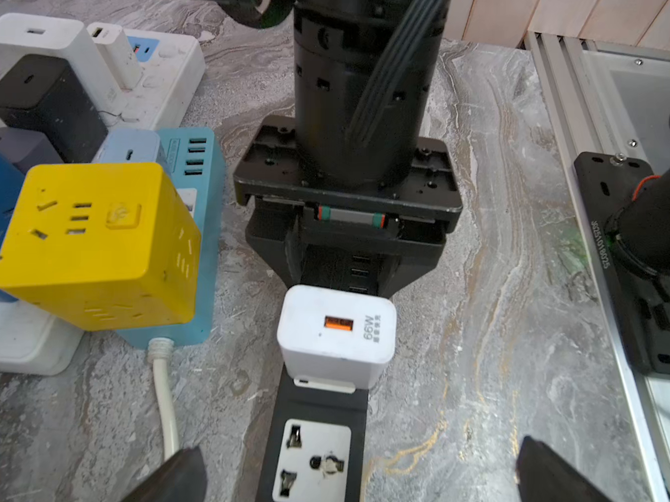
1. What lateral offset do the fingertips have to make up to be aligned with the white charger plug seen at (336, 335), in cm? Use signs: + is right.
-1.0
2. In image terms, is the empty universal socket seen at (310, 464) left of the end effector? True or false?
True
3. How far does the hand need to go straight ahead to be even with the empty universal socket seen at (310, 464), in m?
0.046
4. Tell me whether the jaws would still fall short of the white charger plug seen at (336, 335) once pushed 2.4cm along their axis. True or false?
True
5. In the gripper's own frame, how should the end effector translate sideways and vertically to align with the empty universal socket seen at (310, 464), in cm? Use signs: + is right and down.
[-2.5, 7.0]
